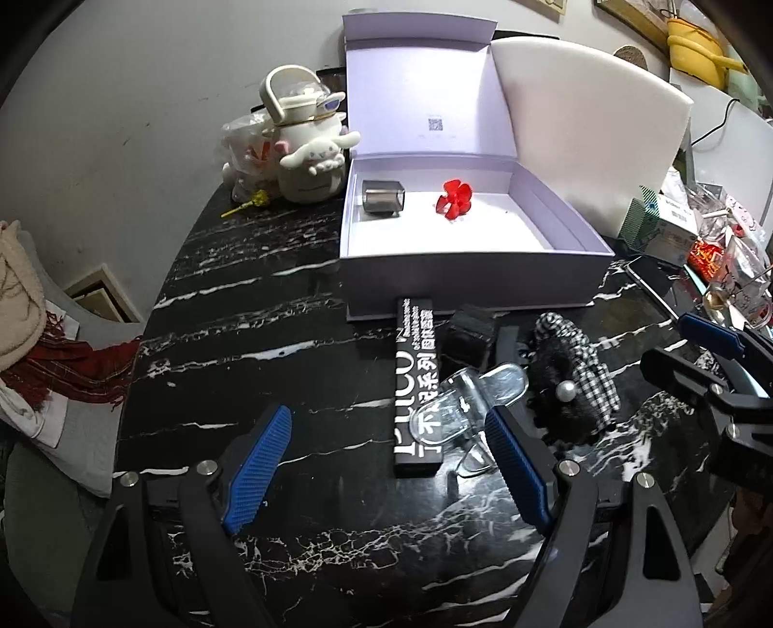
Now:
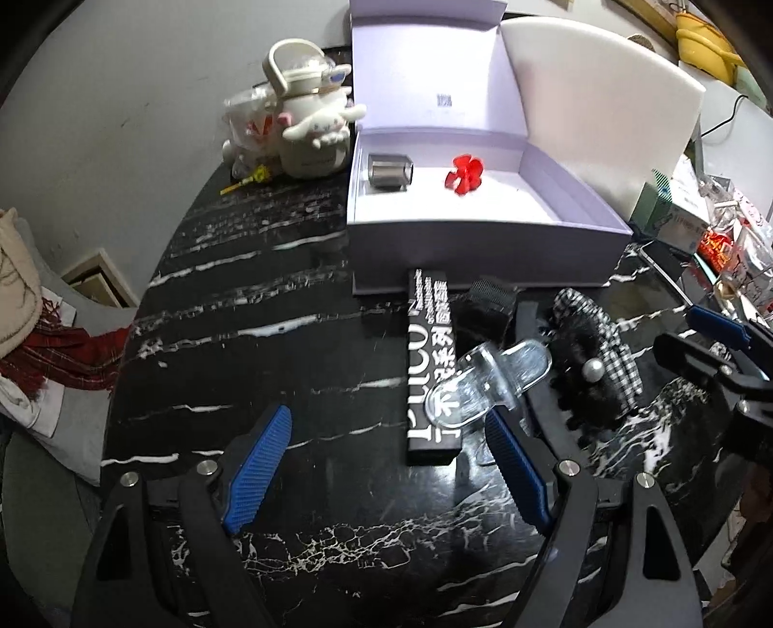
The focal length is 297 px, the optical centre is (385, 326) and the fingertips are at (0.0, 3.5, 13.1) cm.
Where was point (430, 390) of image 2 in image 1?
[415, 411]
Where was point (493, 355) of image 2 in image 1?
[472, 379]
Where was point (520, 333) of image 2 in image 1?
[500, 356]
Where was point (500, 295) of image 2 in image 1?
[479, 324]
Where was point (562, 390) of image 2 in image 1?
[537, 409]
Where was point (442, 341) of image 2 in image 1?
[426, 366]
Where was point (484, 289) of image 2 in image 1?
[465, 319]
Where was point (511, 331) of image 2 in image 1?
[492, 355]
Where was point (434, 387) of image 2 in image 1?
[418, 408]
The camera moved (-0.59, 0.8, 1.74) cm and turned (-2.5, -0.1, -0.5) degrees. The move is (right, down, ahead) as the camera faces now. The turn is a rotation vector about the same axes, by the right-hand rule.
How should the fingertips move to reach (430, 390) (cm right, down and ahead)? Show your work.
In image 1: (415, 411)
Lens distortion: small
With the camera's turn undone = (415, 411) rotated by (2.5, 0.1, 0.5) degrees = (414, 397)
Disparity in x = 414 − 430 = -16 px
Pixels from centre = 414 − 385 = 29 px
Depth = (focal length × move right − pixels from centre × move ahead) / disparity = (297 × (-0.59) − 29 × 1.74) / (-16) = (-175.23 − 50.46) / (-16) = -225.69 / (-16) = 14.1 cm
Right of the camera = (x − centre x) × depth / focal length = (430 − 385) × 14.1 / 297 = 2.1 cm
Down from the camera = (y − centre y) × depth / focal length = (390 − 326) × 14.1 / 297 = 3.0 cm
From the fingertips = (right, down, depth) − fingertips = (2.1, 3.0, 14.1) − (0.0, 3.5, 13.1) = (2.1, -0.5, 1.0) cm
Would closing now pinch that exact spot? maybe
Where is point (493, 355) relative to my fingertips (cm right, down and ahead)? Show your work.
In image 1: (472, 379)
Lens distortion: too large to triangulate
Depth by eye ≈ 14.3 cm
Right of the camera ≈ 5.5 cm
Down from the camera ≈ 1.4 cm
From the fingertips = (right, down, depth) − fingertips = (5.5, 1.4, 14.3) − (0.0, 3.5, 13.1) = (5.5, -2.1, 1.2) cm
Would closing now pinch that exact spot? no
